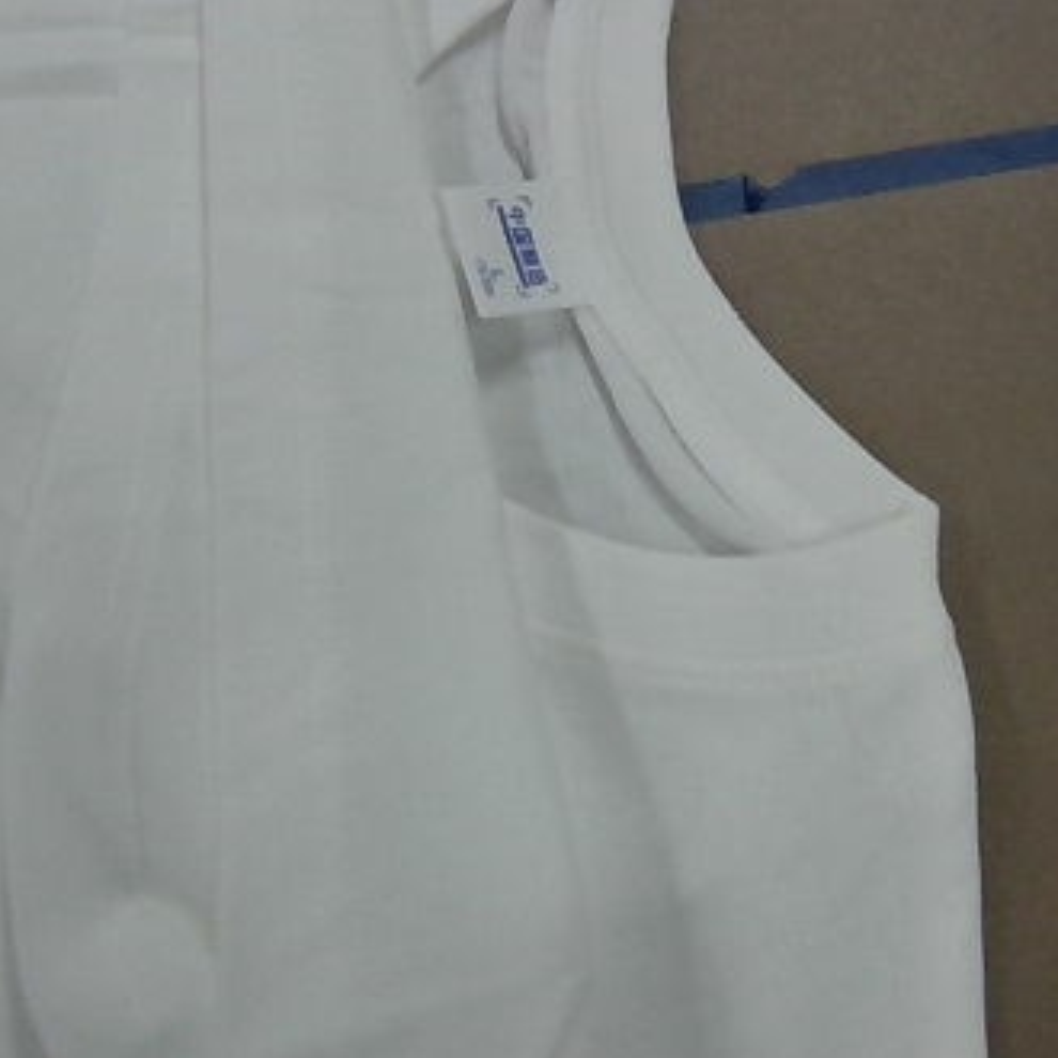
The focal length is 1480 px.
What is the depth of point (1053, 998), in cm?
25.4
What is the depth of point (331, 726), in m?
0.265
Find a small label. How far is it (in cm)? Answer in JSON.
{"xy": [511, 229], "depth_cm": 31.3}
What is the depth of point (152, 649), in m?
0.271
